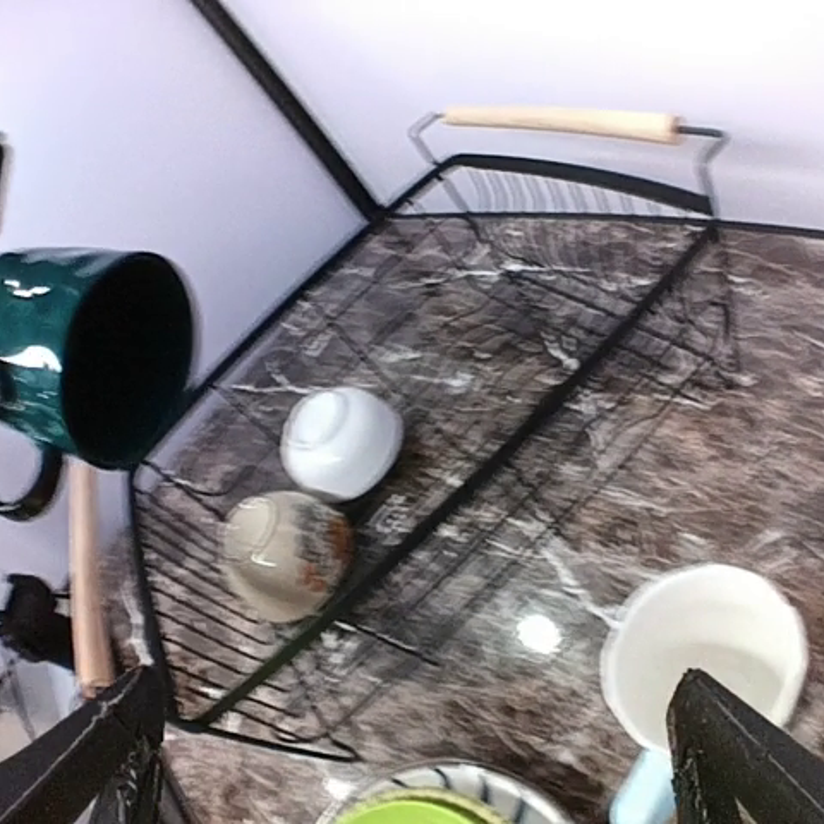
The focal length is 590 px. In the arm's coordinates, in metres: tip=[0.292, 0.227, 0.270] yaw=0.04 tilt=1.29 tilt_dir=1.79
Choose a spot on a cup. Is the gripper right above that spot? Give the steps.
Cup: pixel (716, 618)
Spot straight below the gripper: (633, 790)
Offset right in the image ≈ 0.047 m
Offset up in the image ≈ 0.061 m
Image right, in the arm's axes = (cos(yaw), sin(yaw)) = (cos(0.04), sin(0.04)) = (0.999, 0.040)
Image up, in the arm's axes = (-sin(yaw), cos(yaw)) = (-0.040, 0.999)
Move = offset right * image right + offset up * image up = 0.047 * (0.999, 0.040) + 0.061 * (-0.040, 0.999) = (0.045, 0.063) m
Goal = tip + move = (0.292, 0.227) + (0.045, 0.063) = (0.337, 0.290) m
Length of the move = sqrt(0.045^2 + 0.063^2) = 0.077 m
Lined up (within 0.02 m)? 0.077 >= 0.02, so no
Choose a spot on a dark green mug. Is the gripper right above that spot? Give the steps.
Dark green mug: pixel (110, 325)
Spot straight below the gripper: (633, 790)
Offset right in the image ≈ -0.139 m
Offset up in the image ≈ 0.168 m
Image right, in the arm's axes = (cos(yaw), sin(yaw)) = (cos(0.04), sin(0.04)) = (0.999, 0.040)
Image up, in the arm's axes = (-sin(yaw), cos(yaw)) = (-0.040, 0.999)
Move = offset right * image right + offset up * image up = -0.139 * (0.999, 0.040) + 0.168 * (-0.040, 0.999) = (-0.146, 0.162) m
Goal = tip + move = (0.292, 0.227) + (-0.146, 0.162) = (0.146, 0.389) m
Length of the move = sqrt((-0.146)^2 + 0.162^2) = 0.218 m
Lined up (within 0.02 m)? 0.218 >= 0.02, so no
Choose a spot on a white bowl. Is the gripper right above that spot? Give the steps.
White bowl: pixel (342, 433)
Spot straight below the gripper: (633, 790)
Offset right in the image ≈ -0.189 m
Offset up in the image ≈ 0.305 m
Image right, in the arm's axes = (cos(yaw), sin(yaw)) = (cos(0.04), sin(0.04)) = (0.999, 0.040)
Image up, in the arm's axes = (-sin(yaw), cos(yaw)) = (-0.040, 0.999)
Move = offset right * image right + offset up * image up = -0.189 * (0.999, 0.040) + 0.305 * (-0.040, 0.999) = (-0.201, 0.297) m
Goal = tip + move = (0.292, 0.227) + (-0.201, 0.297) = (0.091, 0.524) m
Length of the move = sqrt((-0.201)^2 + 0.297^2) = 0.359 m
Lined up (within 0.02 m)? 0.359 >= 0.02, so no
